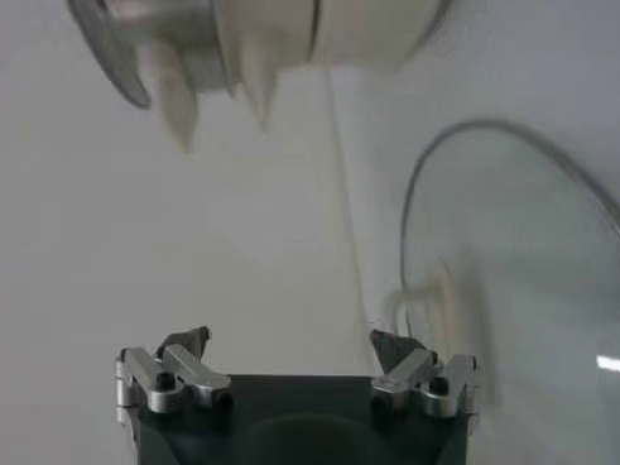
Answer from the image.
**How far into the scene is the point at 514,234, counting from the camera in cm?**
24.5

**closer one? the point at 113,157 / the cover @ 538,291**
cover @ 538,291

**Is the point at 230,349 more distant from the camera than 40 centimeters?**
Yes

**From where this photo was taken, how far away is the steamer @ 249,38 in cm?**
24.4

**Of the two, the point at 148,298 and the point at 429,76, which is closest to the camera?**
point at 429,76

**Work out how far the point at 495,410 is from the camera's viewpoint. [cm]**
29.3

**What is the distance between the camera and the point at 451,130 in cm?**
29.4

